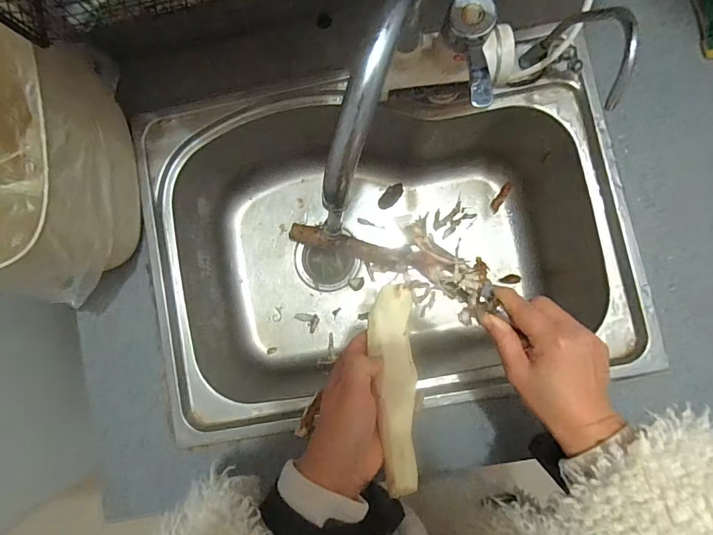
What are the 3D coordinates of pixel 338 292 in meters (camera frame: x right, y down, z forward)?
(-0.034, 0.042, 0.717)

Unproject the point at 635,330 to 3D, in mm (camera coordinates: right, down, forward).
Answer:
(317, 72, 519)

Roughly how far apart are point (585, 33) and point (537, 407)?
443 mm

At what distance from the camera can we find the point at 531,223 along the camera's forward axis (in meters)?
0.696

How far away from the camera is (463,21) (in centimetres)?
39.3

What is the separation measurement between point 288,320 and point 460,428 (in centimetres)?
32.4

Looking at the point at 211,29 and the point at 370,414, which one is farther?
the point at 211,29

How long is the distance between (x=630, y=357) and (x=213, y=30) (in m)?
0.629

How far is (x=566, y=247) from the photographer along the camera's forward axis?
0.682m

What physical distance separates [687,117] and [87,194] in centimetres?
67.4

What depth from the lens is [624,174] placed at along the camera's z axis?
1.735 ft

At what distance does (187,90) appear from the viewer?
52.9cm

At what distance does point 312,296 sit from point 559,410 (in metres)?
0.436

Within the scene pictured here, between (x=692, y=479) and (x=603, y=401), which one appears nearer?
(x=692, y=479)

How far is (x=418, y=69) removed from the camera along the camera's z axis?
18.09 inches

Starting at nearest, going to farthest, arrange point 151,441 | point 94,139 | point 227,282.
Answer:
point 94,139 → point 151,441 → point 227,282

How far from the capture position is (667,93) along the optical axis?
536mm

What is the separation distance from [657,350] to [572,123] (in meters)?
0.279

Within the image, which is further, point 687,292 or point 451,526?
point 687,292

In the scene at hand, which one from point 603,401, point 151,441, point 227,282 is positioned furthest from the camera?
point 227,282

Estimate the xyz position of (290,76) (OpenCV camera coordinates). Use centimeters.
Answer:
(-9.3, -26.2, 57.6)

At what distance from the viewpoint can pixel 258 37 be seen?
53.9 cm

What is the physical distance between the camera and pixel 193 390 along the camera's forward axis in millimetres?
516
